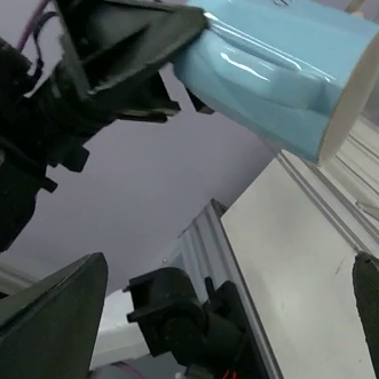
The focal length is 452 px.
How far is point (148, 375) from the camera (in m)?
0.661
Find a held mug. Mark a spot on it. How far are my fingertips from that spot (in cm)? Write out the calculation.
Where the fingertips would meet: pixel (226, 256), depth ≈ 14.9 cm
Held mug: pixel (279, 63), depth ≈ 22.3 cm
Ahead = object depth - fingertip depth = 22.3 - 14.9 = 7.4 cm
Right of the fingertips ≈ 2.5 cm
Down from the fingertips ≈ -8.6 cm
Straight-line distance = √(ahead² + right² + down²) = √(7.4² + 2.5² + (-8.6)²) = 11.6 cm
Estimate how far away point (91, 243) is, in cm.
77.5
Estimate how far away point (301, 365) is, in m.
0.464
